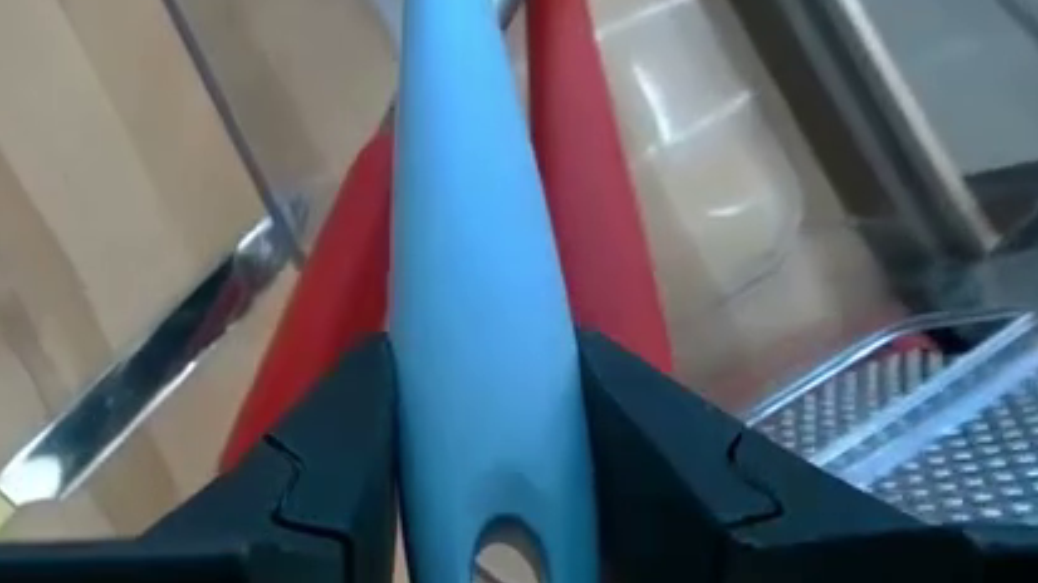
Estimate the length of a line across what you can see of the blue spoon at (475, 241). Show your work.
True size ≈ 2.0 cm
Edges: (393, 249), (551, 234)
Size in pixels = √((551 - 393)² + (249 - 234)²) = 159 px
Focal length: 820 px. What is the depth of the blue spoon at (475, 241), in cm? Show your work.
Distance from the camera = focal length × true size / size in pixels = 820 × 2.0 / 159 = 10.3 cm
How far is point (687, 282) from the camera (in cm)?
24.7
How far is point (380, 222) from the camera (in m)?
0.126
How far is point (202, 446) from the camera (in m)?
0.217
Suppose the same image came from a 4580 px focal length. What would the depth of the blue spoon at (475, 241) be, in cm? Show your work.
Distance from the camera = focal length × true size / size in pixels = 4580 × 2.0 / 159 = 57.6 cm
